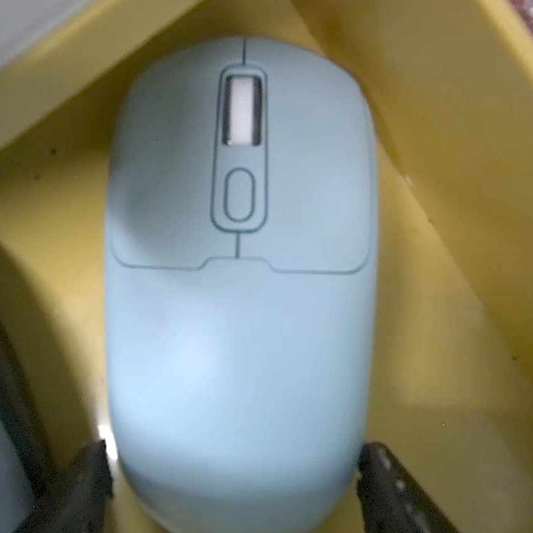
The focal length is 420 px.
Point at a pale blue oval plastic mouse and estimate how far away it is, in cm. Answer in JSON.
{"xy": [244, 190], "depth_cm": 7.8}
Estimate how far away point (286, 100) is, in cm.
8.3
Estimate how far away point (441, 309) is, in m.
0.113
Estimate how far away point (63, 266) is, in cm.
11.5
